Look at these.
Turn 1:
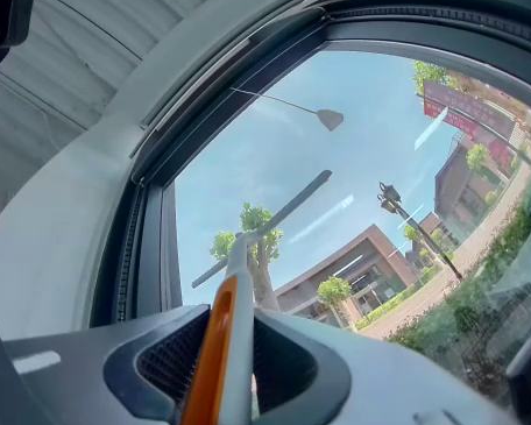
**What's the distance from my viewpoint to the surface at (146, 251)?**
32.4 cm, roughly.

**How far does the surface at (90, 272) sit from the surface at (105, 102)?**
Looks like 143.3 cm.

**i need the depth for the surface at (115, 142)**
Maybe 57.0 cm.

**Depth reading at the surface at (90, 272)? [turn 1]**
I'd say 23.7 cm.

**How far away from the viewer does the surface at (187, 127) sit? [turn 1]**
44.5 cm or so.

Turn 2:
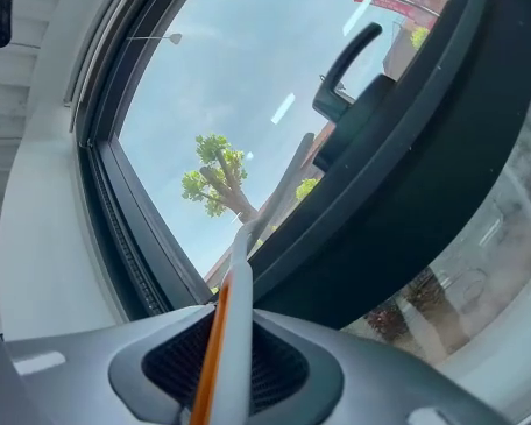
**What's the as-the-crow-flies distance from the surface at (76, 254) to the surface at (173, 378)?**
Straight line: 42.3 cm.

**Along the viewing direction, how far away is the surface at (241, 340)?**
7.1 cm or so.

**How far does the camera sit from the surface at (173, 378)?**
Depth: 5.4 cm.

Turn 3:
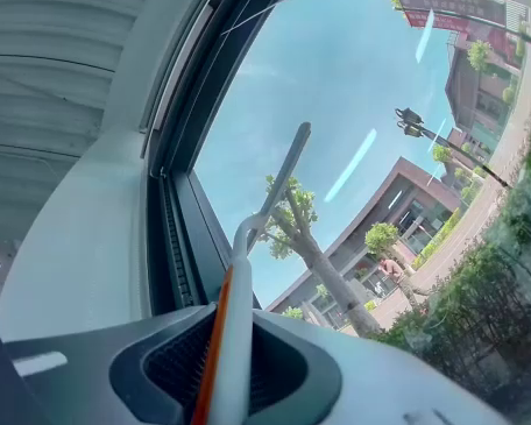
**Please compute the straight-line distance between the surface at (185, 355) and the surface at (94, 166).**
That's roughly 62.8 cm.

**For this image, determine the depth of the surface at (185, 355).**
That's 6.4 cm.

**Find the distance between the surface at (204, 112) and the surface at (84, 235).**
About 42.0 cm, straight-line.

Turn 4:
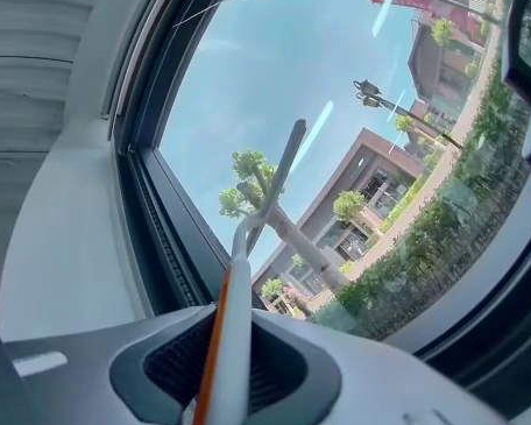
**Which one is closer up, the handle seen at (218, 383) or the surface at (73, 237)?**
That would be the handle seen at (218, 383).

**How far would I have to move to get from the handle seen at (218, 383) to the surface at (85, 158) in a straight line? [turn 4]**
My estimate is 71.4 cm.

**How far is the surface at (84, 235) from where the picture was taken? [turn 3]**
It's roughly 22.5 cm from the lens.

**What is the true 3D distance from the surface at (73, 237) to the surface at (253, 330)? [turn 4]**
37.2 cm or so.

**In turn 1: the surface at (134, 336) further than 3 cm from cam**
Yes

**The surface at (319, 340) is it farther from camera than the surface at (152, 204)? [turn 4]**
No

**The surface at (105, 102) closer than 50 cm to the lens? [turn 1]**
No

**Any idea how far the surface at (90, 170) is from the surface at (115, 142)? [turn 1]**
My estimate is 28.4 cm.

